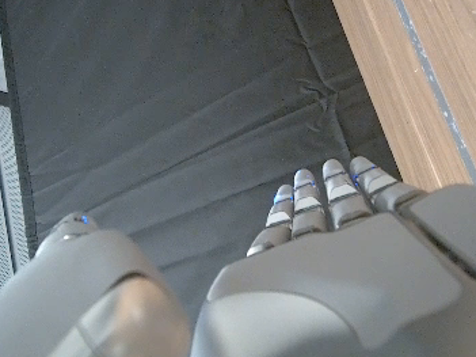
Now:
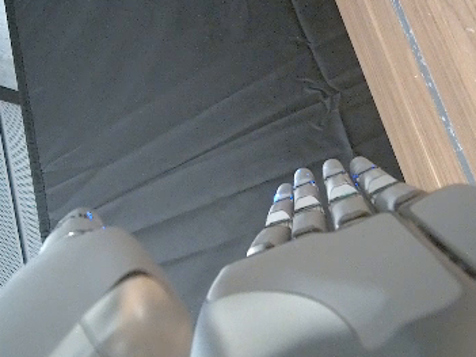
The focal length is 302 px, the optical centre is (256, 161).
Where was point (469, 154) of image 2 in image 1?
[474, 150]
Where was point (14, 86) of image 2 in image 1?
[5, 88]
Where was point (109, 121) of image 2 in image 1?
[99, 122]
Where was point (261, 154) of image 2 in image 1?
[255, 156]
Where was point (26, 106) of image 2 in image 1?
[15, 107]
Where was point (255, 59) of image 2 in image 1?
[250, 58]
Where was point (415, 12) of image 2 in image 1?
[415, 1]
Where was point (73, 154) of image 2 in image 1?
[63, 156]
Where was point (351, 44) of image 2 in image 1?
[349, 43]
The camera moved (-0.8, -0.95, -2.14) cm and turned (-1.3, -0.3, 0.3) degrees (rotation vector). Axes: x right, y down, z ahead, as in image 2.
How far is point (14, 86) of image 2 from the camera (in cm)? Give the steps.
Match in image 1: (5, 88)
Lens distortion: small, but non-square pixels can throw off triangulation
Depth: about 145.7 cm
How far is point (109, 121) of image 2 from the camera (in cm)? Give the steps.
Match in image 1: (99, 122)
Lens distortion: small
Corrected for the turn = (99, 122) rotated by (1.3, 0.3, -0.3) degrees = (100, 116)
Parallax in x = 100 - 109 = -9 px, too small to triangulate
Depth: about 74.4 cm
